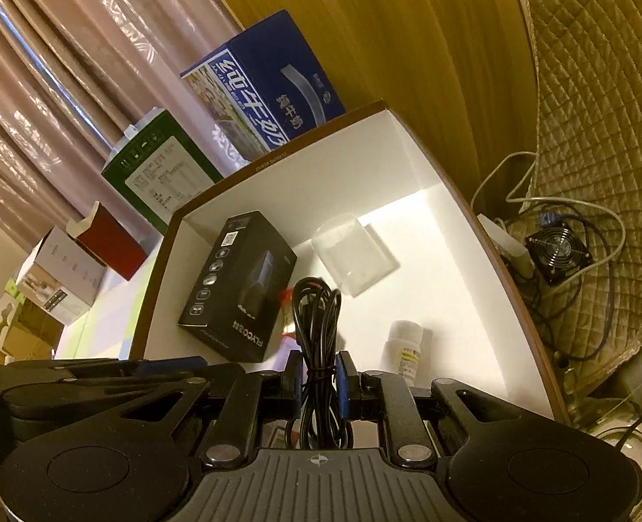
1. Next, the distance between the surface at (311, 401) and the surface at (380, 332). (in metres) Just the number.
0.150
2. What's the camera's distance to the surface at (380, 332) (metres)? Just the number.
0.261
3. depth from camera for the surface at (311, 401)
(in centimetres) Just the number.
12.0
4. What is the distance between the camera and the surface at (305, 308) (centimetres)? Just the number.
14.9
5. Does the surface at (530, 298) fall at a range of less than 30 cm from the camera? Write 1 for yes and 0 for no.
0
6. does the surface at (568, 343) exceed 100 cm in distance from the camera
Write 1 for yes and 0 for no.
0
